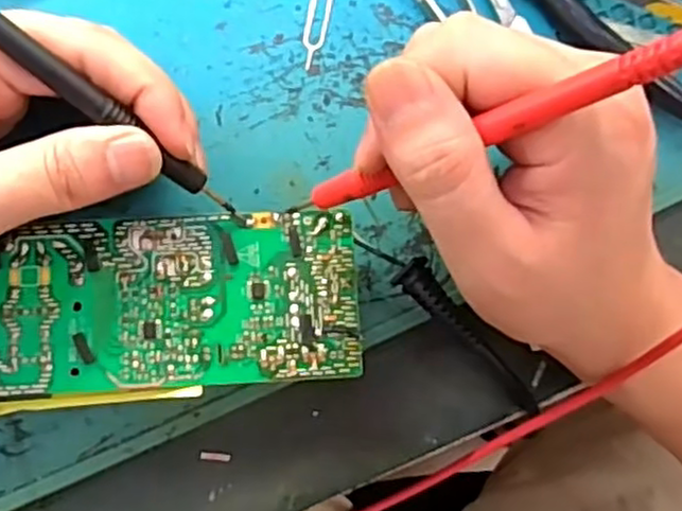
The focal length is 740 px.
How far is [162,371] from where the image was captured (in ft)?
0.782

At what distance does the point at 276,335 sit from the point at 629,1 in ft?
0.616

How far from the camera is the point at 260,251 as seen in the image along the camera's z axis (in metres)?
0.247

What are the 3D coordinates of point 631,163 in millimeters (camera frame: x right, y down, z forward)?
(73, -23, 190)

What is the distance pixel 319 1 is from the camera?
0.282 m

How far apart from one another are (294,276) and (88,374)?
7.4 cm

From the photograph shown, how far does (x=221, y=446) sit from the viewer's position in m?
0.262

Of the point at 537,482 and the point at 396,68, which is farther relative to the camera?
the point at 537,482

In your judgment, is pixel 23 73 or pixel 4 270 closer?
pixel 23 73

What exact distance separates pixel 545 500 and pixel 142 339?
0.395m

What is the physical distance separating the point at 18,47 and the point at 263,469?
0.158 meters

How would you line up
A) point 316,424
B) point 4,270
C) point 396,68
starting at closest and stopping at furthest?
point 396,68
point 4,270
point 316,424

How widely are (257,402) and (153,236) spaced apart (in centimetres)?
7.0

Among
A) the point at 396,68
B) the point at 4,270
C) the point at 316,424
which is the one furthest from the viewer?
the point at 316,424

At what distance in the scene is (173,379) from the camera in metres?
0.238

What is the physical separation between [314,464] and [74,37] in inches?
6.34

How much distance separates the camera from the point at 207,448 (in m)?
0.262

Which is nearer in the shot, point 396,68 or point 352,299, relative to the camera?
point 396,68

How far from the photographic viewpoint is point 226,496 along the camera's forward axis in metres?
0.258

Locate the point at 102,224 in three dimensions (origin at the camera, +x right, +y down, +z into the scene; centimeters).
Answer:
(-8.0, -1.0, 24.5)

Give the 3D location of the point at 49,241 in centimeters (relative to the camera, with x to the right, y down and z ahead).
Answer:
(-9.7, -0.5, 24.2)

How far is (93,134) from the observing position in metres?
0.211

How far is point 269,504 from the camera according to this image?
0.258 m
